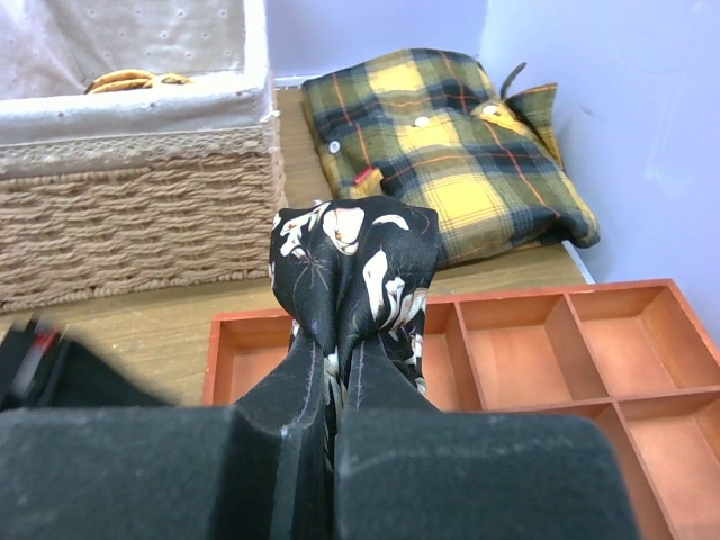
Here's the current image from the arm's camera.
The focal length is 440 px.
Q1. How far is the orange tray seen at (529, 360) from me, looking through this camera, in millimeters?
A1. It's 340 millimeters away.

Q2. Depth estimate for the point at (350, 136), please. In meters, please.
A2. The depth is 0.452 meters.

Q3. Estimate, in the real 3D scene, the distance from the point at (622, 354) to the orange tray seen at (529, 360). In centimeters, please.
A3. Straight line: 7.5 centimeters.

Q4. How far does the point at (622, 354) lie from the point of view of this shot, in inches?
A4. It's roughly 13.5 inches from the lens.

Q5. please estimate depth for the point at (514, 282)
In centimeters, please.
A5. I'd say 39.1 centimeters.

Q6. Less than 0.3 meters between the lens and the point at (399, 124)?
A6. no

